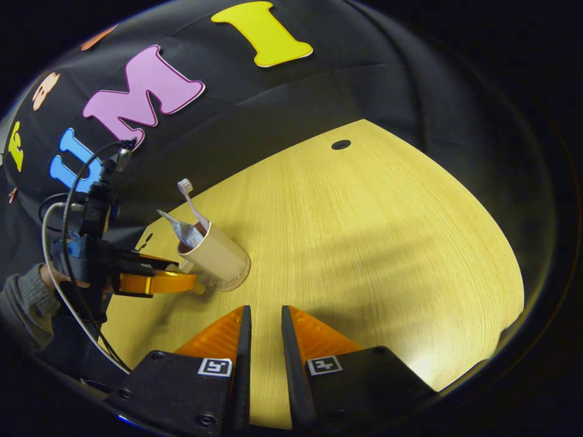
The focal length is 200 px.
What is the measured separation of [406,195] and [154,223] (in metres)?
0.935

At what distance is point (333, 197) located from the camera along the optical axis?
0.331 m

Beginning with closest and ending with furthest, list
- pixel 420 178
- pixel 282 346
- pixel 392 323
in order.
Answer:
pixel 392 323, pixel 282 346, pixel 420 178

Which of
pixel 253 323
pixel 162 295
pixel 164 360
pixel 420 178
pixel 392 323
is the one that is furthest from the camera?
pixel 162 295

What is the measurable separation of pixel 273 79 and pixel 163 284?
556mm

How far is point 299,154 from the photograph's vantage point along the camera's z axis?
512 mm

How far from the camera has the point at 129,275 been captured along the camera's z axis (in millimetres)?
159

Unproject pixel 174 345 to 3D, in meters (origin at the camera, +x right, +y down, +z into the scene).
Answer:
(-0.196, 0.261, 0.232)

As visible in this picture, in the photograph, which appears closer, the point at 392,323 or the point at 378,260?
the point at 392,323

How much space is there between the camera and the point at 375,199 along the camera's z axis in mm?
284

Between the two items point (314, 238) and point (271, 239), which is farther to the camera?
point (271, 239)

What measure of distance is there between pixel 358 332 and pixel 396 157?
1.101ft

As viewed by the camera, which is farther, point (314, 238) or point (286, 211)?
point (286, 211)

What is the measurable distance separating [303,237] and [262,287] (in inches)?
4.12

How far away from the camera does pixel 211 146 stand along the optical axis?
1.712 feet

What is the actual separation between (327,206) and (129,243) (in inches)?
40.76

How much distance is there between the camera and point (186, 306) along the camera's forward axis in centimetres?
29.6

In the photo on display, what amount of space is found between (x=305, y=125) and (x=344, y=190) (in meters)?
0.322

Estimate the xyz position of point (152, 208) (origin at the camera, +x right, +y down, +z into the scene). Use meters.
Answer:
(-0.575, -0.053, 0.668)

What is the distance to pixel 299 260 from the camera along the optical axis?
27.1 cm

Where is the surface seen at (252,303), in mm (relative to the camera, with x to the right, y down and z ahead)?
(-51, 137, 248)

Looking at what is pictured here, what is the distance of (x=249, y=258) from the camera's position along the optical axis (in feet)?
1.037

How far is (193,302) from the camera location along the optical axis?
29.8 centimetres
